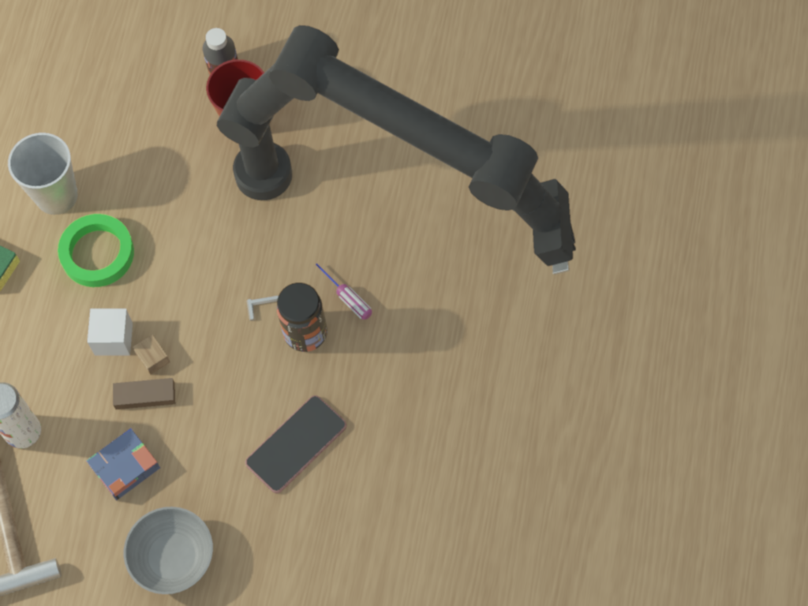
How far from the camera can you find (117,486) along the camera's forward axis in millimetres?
2376

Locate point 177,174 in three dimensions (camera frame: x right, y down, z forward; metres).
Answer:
(-0.342, -0.194, 2.596)

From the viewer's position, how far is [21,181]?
2.52 m

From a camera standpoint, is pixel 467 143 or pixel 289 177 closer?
pixel 467 143

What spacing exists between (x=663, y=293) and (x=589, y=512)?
1.145 ft

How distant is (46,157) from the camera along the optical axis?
255.0 cm

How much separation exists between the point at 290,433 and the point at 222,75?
0.56 metres

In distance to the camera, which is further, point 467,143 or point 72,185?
point 72,185

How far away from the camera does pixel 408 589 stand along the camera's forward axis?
2.33m

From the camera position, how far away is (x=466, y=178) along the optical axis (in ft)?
8.45

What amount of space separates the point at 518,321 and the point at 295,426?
0.36 meters

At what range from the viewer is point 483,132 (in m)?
2.60

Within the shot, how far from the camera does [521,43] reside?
2663mm

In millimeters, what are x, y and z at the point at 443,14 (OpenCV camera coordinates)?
(61, -451, 2689)

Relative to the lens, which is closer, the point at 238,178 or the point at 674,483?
the point at 674,483

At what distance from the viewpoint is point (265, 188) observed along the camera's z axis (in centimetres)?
254.2

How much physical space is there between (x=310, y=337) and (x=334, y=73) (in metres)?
0.42

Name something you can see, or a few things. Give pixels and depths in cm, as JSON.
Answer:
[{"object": "screwdriver", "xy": [351, 298], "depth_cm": 248.3}, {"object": "block", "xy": [151, 354], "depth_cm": 245.5}]
